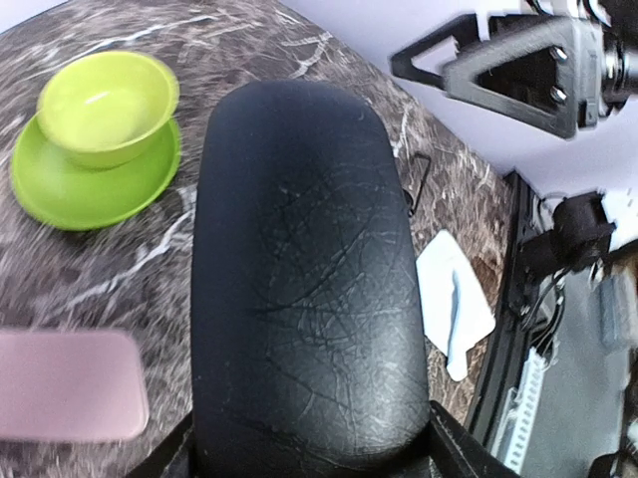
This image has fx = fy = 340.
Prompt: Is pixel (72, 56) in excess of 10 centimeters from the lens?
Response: yep

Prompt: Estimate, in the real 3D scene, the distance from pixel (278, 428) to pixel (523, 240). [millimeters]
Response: 504 millimeters

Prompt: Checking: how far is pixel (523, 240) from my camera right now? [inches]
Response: 17.6 inches

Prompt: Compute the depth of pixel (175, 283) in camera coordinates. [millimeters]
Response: 243 millimeters

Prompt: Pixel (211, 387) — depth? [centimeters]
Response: 7.1 centimeters

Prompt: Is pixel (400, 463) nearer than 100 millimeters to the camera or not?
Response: yep

